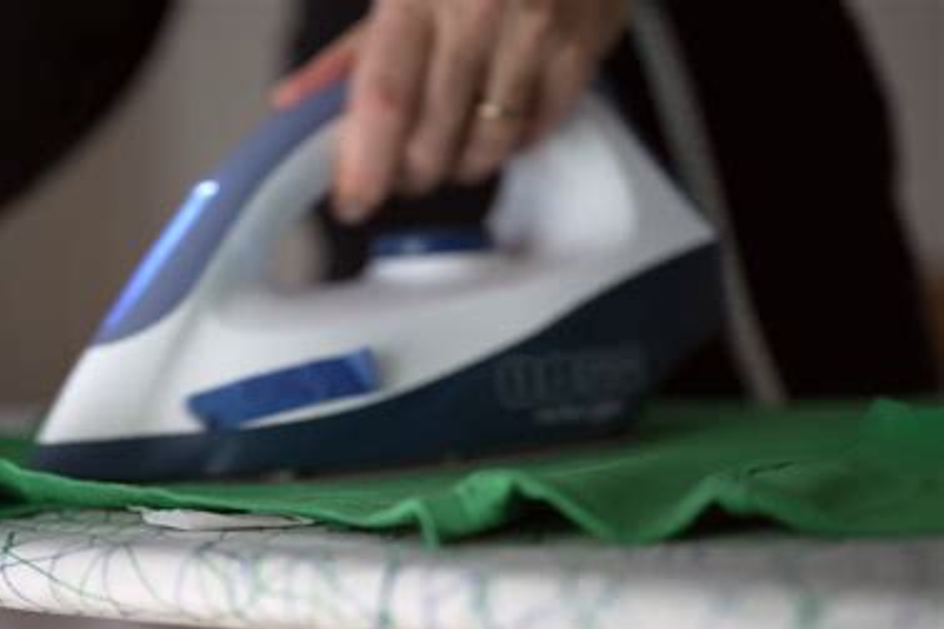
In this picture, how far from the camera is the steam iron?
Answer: 81.7 cm
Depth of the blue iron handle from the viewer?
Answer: 80.1 cm
